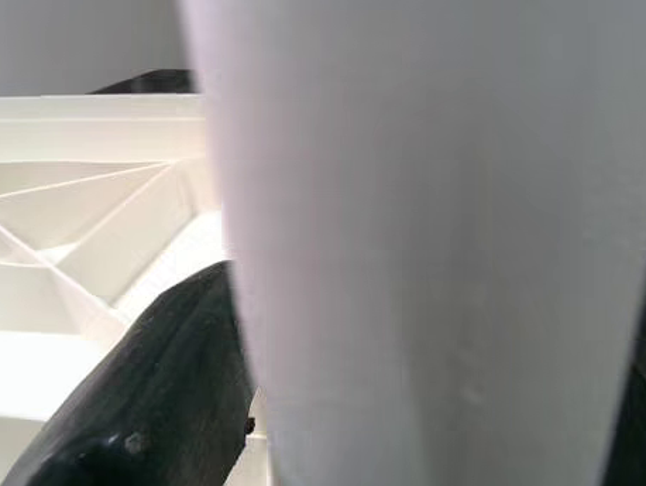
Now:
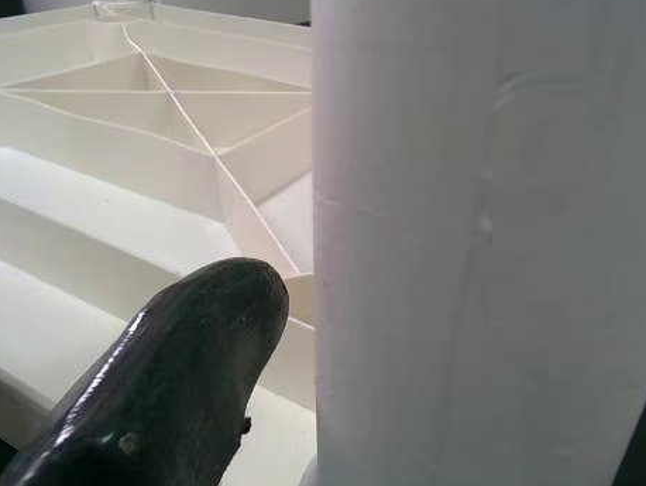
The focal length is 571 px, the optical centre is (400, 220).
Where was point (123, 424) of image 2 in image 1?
on the gripper
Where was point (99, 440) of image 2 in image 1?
on the gripper
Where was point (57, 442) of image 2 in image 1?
on the gripper
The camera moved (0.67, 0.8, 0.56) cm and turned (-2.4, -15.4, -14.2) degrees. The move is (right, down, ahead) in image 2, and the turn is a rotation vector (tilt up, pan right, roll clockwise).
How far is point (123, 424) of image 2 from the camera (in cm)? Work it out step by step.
Same point in image 1: it moves with the camera, so can't triangulate
Estimated depth: about 5.7 cm
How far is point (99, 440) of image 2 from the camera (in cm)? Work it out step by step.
Same point in image 1: it moves with the camera, so can't triangulate
Estimated depth: about 5.5 cm
